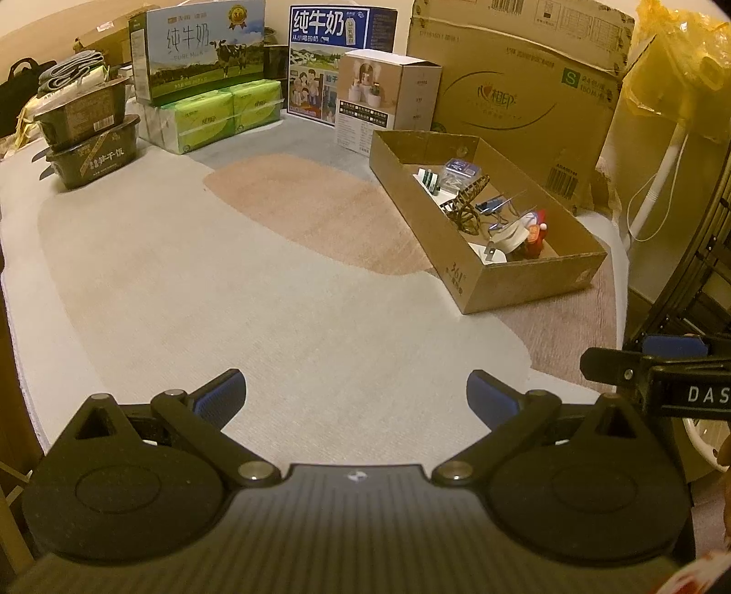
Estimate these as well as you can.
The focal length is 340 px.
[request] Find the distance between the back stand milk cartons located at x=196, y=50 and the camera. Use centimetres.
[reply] 48.6 centimetres.
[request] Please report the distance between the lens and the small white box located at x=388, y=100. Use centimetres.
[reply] 48.9 centimetres.
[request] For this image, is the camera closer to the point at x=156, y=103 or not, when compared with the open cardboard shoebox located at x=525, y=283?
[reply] No.
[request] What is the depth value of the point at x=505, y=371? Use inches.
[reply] 11.4 inches.
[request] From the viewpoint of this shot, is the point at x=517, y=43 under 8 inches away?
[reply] No.
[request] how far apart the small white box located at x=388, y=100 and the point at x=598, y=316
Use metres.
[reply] 0.445 metres.
